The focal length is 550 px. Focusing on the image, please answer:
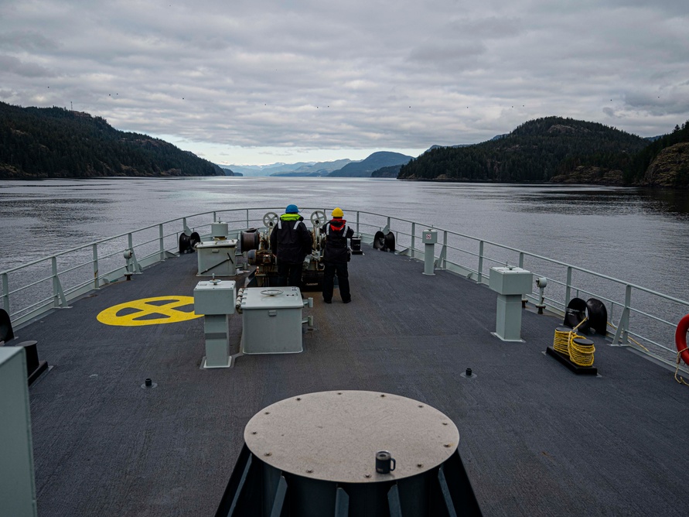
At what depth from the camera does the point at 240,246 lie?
1201 centimetres

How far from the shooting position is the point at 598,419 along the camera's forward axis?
208 inches

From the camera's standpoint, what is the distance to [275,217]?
11.4 metres

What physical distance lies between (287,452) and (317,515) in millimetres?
345

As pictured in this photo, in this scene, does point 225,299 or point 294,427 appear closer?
point 294,427

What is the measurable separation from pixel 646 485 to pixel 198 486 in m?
3.36

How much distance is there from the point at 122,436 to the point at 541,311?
7.28 meters

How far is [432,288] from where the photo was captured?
450 inches

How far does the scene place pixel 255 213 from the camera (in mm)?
70912

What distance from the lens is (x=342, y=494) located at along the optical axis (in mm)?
2592

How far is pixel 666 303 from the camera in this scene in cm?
2252

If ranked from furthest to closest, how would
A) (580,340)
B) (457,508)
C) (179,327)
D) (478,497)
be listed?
(179,327), (580,340), (478,497), (457,508)

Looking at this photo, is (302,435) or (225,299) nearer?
(302,435)

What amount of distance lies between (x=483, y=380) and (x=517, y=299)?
189 cm

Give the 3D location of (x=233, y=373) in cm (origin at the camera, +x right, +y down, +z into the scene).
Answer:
(-131, 135, 640)

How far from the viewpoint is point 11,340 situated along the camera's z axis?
298 inches

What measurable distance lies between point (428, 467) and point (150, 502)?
223 cm

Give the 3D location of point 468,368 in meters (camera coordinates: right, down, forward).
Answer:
(1.45, 1.29, 6.41)

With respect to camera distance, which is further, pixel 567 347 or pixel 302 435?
pixel 567 347

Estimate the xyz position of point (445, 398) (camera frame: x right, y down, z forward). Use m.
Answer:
(1.05, 1.47, 5.74)

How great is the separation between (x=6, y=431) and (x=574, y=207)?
77.2 meters

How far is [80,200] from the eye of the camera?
7737 cm

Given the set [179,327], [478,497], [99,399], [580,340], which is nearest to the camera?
[478,497]
